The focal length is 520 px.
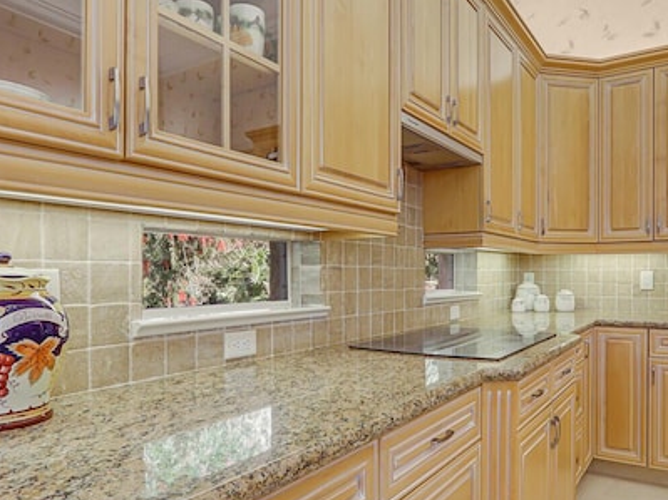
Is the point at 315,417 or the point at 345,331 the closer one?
the point at 315,417

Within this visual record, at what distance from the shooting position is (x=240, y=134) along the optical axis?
1162 mm

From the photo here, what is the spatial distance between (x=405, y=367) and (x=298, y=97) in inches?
31.2

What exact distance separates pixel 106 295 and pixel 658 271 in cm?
323

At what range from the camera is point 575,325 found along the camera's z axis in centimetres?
263

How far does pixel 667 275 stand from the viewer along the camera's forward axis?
3164 millimetres

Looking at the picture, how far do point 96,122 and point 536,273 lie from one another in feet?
10.8

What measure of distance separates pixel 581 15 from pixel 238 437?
11.5 feet

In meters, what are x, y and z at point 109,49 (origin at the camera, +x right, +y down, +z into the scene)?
(-0.38, -0.34, 0.89)

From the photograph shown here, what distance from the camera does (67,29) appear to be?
865 mm

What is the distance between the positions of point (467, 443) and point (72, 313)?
103cm

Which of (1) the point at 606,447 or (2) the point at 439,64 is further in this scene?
(1) the point at 606,447

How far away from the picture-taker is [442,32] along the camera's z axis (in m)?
1.92

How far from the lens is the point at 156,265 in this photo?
1.39m

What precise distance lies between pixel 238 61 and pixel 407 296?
1397mm

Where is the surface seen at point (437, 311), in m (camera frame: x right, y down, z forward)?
(0.51, 0.30, 2.53)

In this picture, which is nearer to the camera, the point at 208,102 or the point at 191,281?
the point at 208,102

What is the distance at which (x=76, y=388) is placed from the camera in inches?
45.1

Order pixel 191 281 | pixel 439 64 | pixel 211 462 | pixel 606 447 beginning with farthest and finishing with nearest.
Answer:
1. pixel 606 447
2. pixel 439 64
3. pixel 191 281
4. pixel 211 462

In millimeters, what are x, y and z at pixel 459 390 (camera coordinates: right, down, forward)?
(319, 354, 1313)

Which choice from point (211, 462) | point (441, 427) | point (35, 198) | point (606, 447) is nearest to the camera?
point (211, 462)

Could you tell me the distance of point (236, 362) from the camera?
1.50 m

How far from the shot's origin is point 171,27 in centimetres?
101
